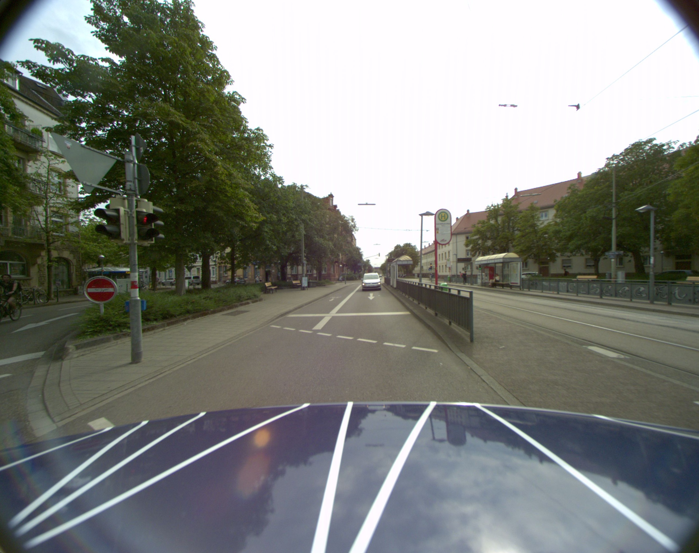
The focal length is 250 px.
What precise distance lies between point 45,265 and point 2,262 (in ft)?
8.01

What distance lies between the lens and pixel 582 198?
2921 cm

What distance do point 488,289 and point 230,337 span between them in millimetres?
19934

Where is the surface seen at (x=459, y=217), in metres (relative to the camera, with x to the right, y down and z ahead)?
(27.38, -15.49, 61.86)

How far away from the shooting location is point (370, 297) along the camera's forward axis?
16.2 m

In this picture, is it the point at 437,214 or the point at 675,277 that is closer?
the point at 437,214

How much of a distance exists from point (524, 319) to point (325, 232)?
22323 millimetres

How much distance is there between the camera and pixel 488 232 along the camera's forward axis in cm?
5123

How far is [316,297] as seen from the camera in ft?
58.1

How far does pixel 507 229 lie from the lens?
42.9 meters

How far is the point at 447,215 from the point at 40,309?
74.1ft

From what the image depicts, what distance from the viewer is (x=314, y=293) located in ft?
69.9

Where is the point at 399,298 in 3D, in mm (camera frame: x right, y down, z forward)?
(2693, 1068, 13597)

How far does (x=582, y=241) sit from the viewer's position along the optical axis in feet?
82.9

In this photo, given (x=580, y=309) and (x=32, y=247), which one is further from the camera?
(x=32, y=247)

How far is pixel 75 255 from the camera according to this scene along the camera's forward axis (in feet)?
74.0

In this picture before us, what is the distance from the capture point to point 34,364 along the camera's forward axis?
16.8 feet

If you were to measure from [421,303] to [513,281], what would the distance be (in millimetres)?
15013

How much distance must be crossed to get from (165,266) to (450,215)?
4111cm

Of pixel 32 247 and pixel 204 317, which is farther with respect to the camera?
pixel 32 247

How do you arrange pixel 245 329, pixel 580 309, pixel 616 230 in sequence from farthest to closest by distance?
pixel 616 230, pixel 580 309, pixel 245 329

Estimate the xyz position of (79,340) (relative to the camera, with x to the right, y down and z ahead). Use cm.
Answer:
(-667, 149, 603)

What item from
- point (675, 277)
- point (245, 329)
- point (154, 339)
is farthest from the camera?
point (675, 277)
